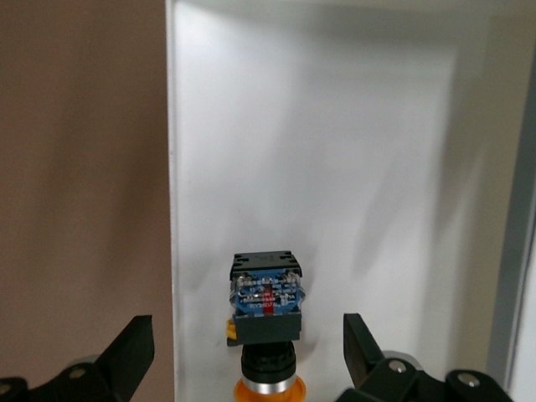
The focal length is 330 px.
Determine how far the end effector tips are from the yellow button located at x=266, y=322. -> I'd put it at 1.4 cm.
